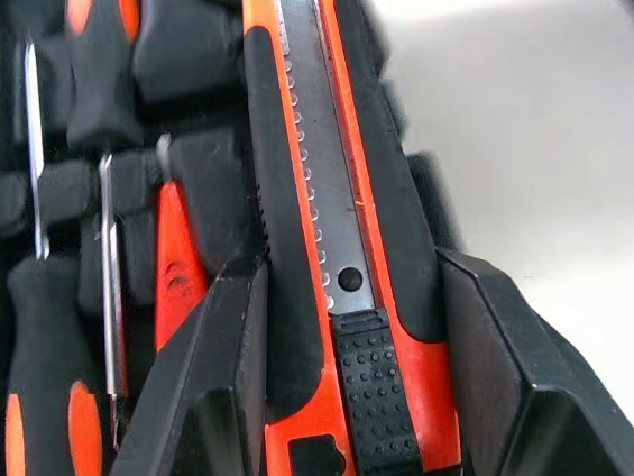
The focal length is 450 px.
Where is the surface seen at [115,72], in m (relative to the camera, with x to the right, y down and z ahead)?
(-0.070, -0.058, 0.153)

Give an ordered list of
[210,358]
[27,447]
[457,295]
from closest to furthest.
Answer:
[210,358]
[457,295]
[27,447]

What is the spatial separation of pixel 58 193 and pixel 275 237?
0.08 m

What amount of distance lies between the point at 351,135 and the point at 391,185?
0.058ft

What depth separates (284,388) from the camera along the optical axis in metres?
0.09

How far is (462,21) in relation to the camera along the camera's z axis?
0.19m

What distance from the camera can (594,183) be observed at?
0.16 meters

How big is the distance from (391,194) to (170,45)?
0.10 m

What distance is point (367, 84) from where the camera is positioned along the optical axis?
4.75 inches

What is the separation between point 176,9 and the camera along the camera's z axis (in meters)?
0.16

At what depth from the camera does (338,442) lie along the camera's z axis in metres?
0.09

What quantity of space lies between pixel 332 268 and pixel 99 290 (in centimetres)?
7.3

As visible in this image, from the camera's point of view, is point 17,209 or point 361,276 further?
point 17,209

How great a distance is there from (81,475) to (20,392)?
0.03 m

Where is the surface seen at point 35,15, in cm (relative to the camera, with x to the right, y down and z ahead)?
(-11.3, -9.0, 17.6)

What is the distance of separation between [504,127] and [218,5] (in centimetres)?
11.6

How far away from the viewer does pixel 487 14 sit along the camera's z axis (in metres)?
0.19

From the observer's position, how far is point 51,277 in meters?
0.13

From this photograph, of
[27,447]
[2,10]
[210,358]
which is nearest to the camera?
[210,358]

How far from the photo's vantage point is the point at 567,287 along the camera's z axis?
0.15 meters

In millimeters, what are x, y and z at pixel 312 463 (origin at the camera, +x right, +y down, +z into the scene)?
(-1, 44, 85)

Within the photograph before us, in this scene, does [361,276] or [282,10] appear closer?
[361,276]
